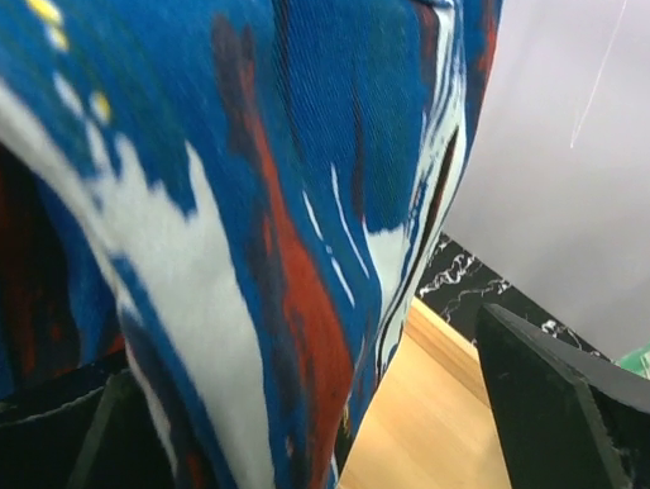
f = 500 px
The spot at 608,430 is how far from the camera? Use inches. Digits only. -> 2.8
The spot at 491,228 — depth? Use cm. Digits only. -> 75.0
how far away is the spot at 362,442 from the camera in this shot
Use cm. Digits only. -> 50.9
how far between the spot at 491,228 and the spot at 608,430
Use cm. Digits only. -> 71.3
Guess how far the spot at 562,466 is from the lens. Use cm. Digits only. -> 8.8
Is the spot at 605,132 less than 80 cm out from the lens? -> yes
